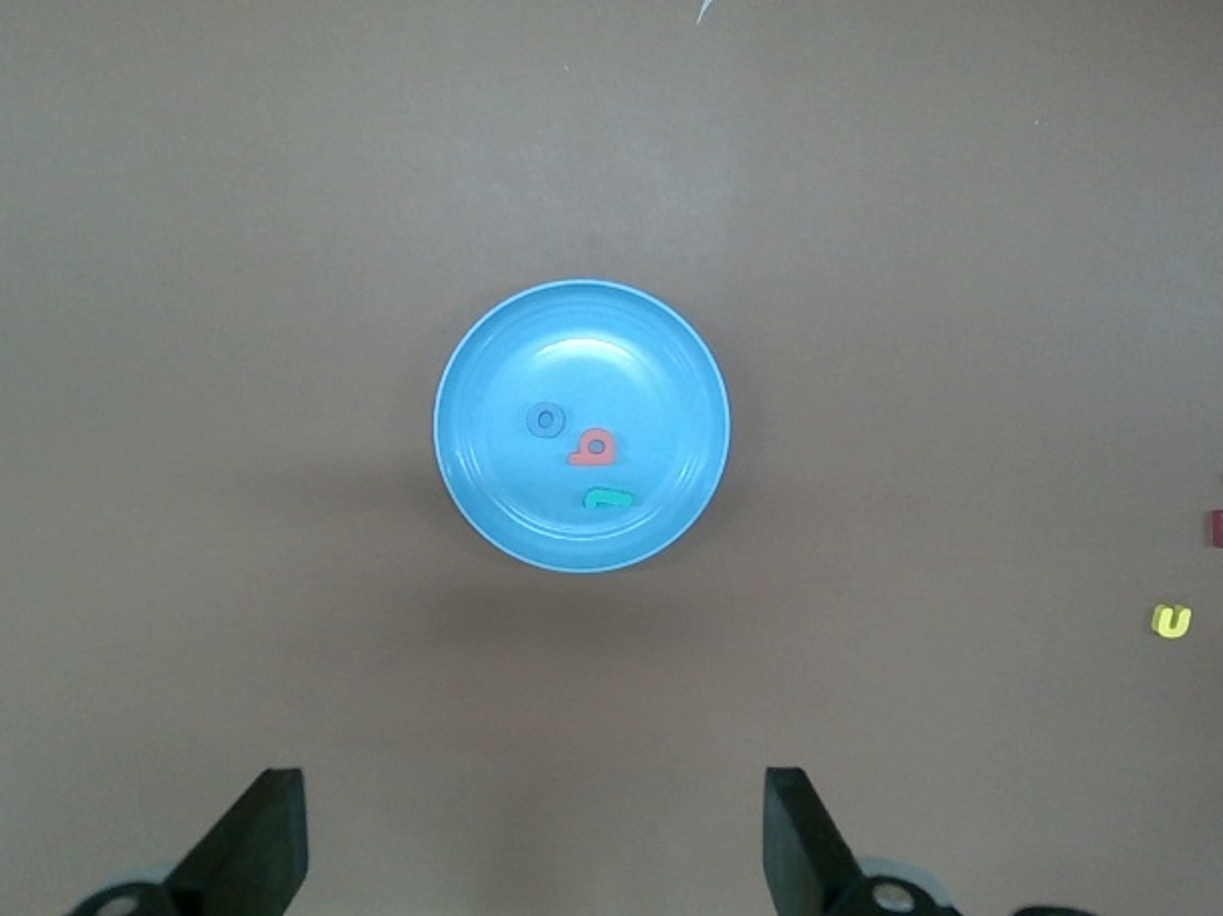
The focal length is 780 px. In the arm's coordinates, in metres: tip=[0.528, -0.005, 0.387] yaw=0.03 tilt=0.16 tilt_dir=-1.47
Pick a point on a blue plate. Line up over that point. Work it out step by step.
Blue plate: at (583, 426)
Spot straight below the gripper: (564, 441)
Offset right in the image ~ 0.013 m
Offset up in the image ~ 0.010 m
Image right, in the arm's axes = (cos(yaw), sin(yaw)) = (cos(0.03), sin(0.03)) = (1.000, 0.030)
Image up, in the arm's axes = (-sin(yaw), cos(yaw)) = (-0.030, 1.000)
Move = offset right * image right + offset up * image up = 0.013 * (1.000, 0.030) + 0.010 * (-0.030, 1.000) = (0.013, 0.010) m
Target = tip + move = (0.528, -0.005) + (0.013, 0.010) = (0.541, 0.005) m
Distance to move = sqrt(0.013**2 + 0.010**2) = 0.016 m
Lined up before the move (within 0.02 m)? 0.016 < 0.02, so yes
